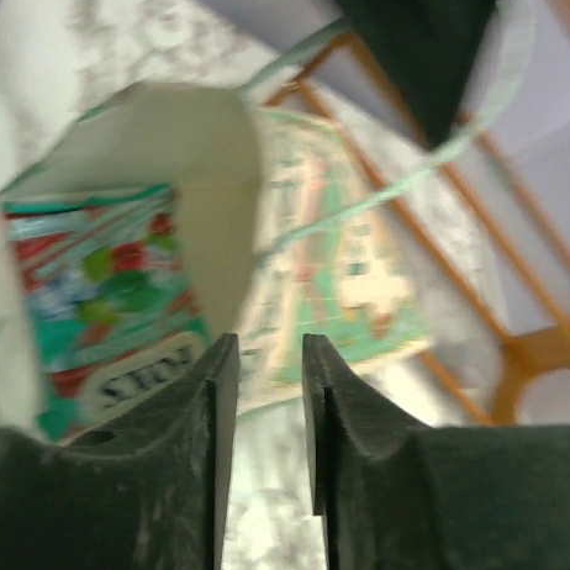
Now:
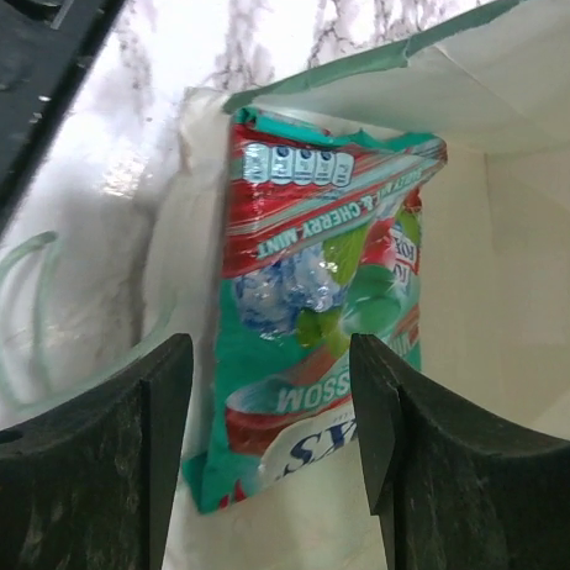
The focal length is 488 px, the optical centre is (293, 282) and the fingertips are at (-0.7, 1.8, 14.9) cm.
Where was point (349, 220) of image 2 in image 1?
[93, 246]
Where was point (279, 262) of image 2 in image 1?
[54, 280]
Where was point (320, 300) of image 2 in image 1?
[85, 294]
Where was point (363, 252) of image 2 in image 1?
[117, 263]
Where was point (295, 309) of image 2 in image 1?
[72, 304]
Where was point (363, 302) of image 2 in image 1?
[127, 293]
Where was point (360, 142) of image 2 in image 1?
[92, 202]
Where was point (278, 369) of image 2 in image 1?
[72, 340]
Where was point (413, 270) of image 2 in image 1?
[177, 269]
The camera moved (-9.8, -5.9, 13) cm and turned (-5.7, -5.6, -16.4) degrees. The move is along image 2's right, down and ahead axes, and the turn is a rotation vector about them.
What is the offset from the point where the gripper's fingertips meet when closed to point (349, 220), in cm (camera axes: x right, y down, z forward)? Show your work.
Match in image 1: (93, 246)
Lens distortion: small
Corrected for the turn = (93, 246) rotated by (5.7, 5.6, 16.4) degrees = (168, 151)
Parallax in x = 168 - 349 = -181 px
Pixels from centre = 168 - 293 = -125 px
Depth = (focal length × move right - pixels from centre × move ahead) / parallax = (488 × (-9.8) - (-125) × 13) / (-181) = (-4782.4 - (-1625)) / (-181) = -3157.4 / (-181) = 17.4 cm
Right of the camera = (x - centre x) × depth / focal length = (349 - 293) × 17.4 / 488 = 2.0 cm
Down from the camera = (y - centre y) × depth / focal length = (220 - 282) × 17.4 / 488 = -2.2 cm
Offset = (right, down, depth) - fingertips = (2.0, -2.2, 17.4) - (-0.7, 1.8, 14.9) = (2.7, -4.0, 2.5) cm
Between the fingers? no
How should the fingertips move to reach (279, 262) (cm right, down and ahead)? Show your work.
Match in image 1: (54, 280)
Lens distortion: small
Corrected for the turn = (54, 280) rotated by (5.7, 5.6, 16.4) degrees = (124, 174)
Parallax in x = 124 - 279 = -155 px
Pixels from centre = 124 - 293 = -169 px
Depth = (focal length × move right - pixels from centre × move ahead) / parallax = (488 × (-9.8) - (-169) × 13) / (-155) = (-4782.4 - (-2197)) / (-155) = -2585.4 / (-155) = 16.7 cm
Right of the camera = (x - centre x) × depth / focal length = (279 - 293) × 16.7 / 488 = -0.5 cm
Down from the camera = (y - centre y) × depth / focal length = (262 - 282) × 16.7 / 488 = -0.7 cm
Offset = (right, down, depth) - fingertips = (-0.5, -0.7, 16.7) - (-0.7, 1.8, 14.9) = (0.2, -2.5, 1.8) cm
Between the fingers? no
